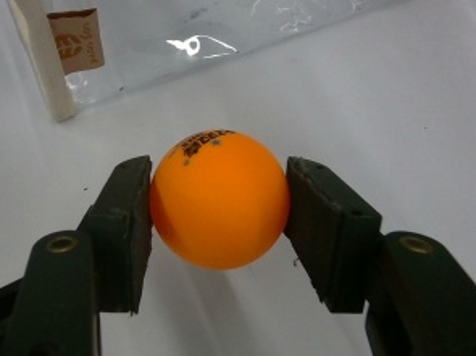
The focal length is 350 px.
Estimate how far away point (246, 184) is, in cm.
7.3
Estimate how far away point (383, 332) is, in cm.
6.2
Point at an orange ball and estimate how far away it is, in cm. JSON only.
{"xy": [220, 195], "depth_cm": 7.2}
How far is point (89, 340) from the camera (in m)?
0.047
